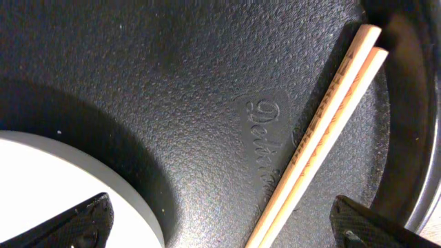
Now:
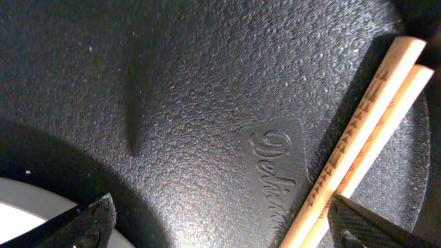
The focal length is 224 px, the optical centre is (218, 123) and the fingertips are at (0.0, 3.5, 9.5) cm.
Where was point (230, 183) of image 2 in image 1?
[228, 144]
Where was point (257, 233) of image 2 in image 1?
[249, 191]
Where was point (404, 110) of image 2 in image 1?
[366, 84]
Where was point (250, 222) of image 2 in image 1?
[244, 181]
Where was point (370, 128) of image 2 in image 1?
[340, 98]
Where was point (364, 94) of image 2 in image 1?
[337, 70]
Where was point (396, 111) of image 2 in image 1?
[361, 84]
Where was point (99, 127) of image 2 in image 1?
[122, 93]
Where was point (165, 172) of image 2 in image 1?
[174, 134]
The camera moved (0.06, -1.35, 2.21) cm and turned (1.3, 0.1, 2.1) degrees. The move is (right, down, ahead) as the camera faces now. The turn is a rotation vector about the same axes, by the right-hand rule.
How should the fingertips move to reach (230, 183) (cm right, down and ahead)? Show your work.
Same point in image 1: (228, 144)
Lens distortion: small
Without the rotation = (228, 144) rotated by (-1.3, -0.1, -2.1) degrees = (228, 149)
Parallax in y = 149 - 183 = -34 px
Pixels from centre = 149 - 123 = 26 px
Depth = (focal length · move down - pixels from centre · move ahead) / parallax = (224 · (-1.35) - 26 · 2.21) / (-34) = (-302.4 - 57.46) / (-34) = -359.86 / (-34) = 10.6 cm
Right of the camera = (x - centre x) · depth / focal length = (230 - 218) · 10.6 / 224 = 0.6 cm
Down from the camera = (y - centre y) · depth / focal length = (183 - 123) · 10.6 / 224 = 2.8 cm
Offset = (right, down, depth) - fingertips = (0.6, 2.8, 10.6) - (0.0, 3.5, 9.5) = (0.6, -0.7, 1.1) cm
Between the fingers? maybe
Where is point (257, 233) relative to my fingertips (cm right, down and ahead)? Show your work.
Same point in image 1: (249, 191)
Lens distortion: small
Without the rotation = (249, 191) rotated by (-1.3, -0.1, -2.1) degrees = (251, 195)
Parallax in y = 195 - 233 = -38 px
Pixels from centre = 195 - 123 = 72 px
Depth = (focal length · move down - pixels from centre · move ahead) / parallax = (224 · (-1.35) - 72 · 2.21) / (-38) = (-302.4 - 159.12) / (-38) = -461.52 / (-38) = 12.1 cm
Right of the camera = (x - centre x) · depth / focal length = (257 - 218) · 12.1 / 224 = 2.1 cm
Down from the camera = (y - centre y) · depth / focal length = (233 - 123) · 12.1 / 224 = 5.9 cm
Offset = (right, down, depth) - fingertips = (2.1, 5.9, 12.1) - (0.0, 3.5, 9.5) = (2.1, 2.4, 2.6) cm
Between the fingers? no
